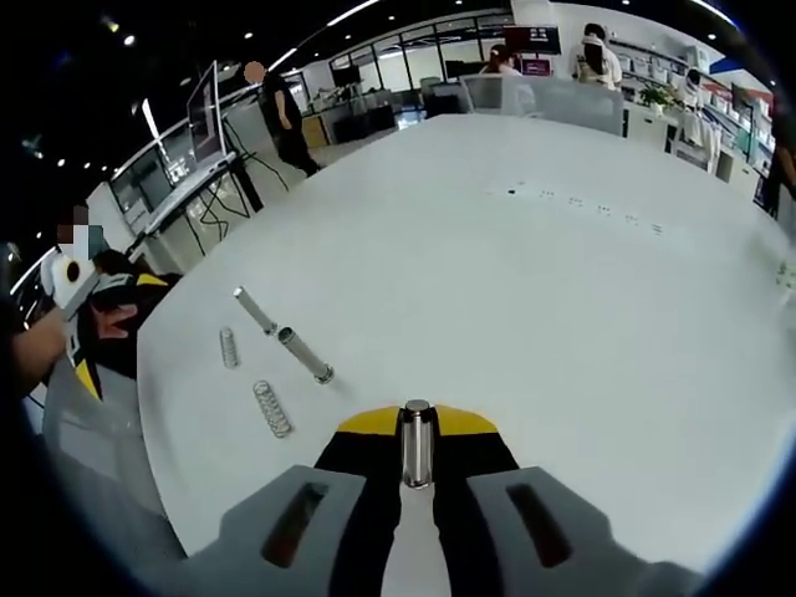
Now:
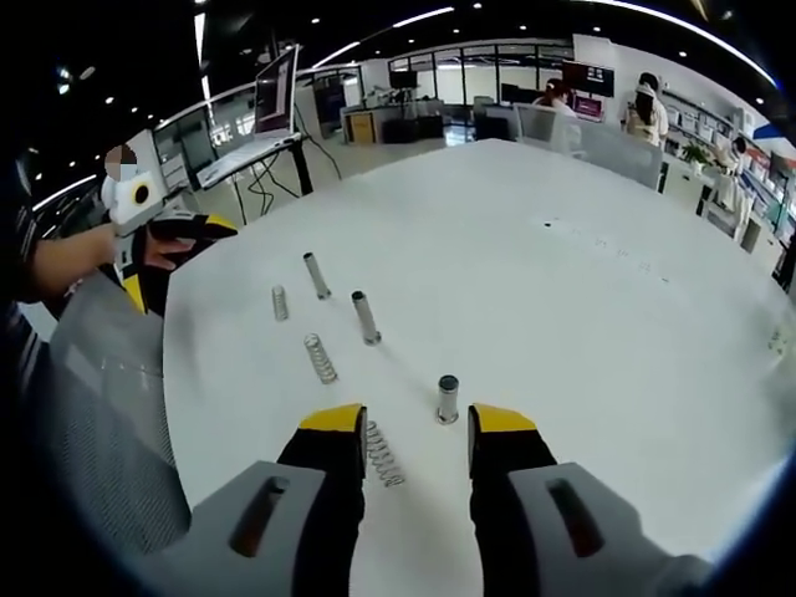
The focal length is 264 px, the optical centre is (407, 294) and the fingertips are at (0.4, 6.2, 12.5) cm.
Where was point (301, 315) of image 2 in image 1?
[250, 358]
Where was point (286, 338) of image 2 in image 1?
[237, 389]
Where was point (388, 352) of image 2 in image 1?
[342, 387]
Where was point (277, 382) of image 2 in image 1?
[236, 441]
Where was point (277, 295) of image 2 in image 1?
[226, 338]
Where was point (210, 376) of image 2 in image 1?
[181, 440]
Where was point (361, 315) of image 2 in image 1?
[299, 355]
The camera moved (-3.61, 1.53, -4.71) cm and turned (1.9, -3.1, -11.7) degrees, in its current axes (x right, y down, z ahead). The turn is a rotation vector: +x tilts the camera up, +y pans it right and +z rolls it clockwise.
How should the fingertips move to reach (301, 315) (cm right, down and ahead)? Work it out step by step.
In image 1: (250, 358)
Lens distortion: too large to triangulate
Depth ≈ 27.8 cm
Right of the camera ≈ -11.9 cm
Down from the camera ≈ 2.3 cm
Offset = (right, down, depth) − fingertips = (-11.9, 2.3, 27.8) − (0.4, 6.2, 12.5) = (-12.3, -3.9, 15.3) cm
If I closed now, would that point be between the fingertips? no
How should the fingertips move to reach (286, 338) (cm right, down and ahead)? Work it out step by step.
In image 1: (237, 389)
Lens distortion: too large to triangulate
Depth ≈ 25.5 cm
Right of the camera ≈ -12.8 cm
Down from the camera ≈ 4.6 cm
Offset = (right, down, depth) − fingertips = (-12.8, 4.6, 25.5) − (0.4, 6.2, 12.5) = (-13.2, -1.6, 13.0) cm
If I closed now, would that point be between the fingertips? no
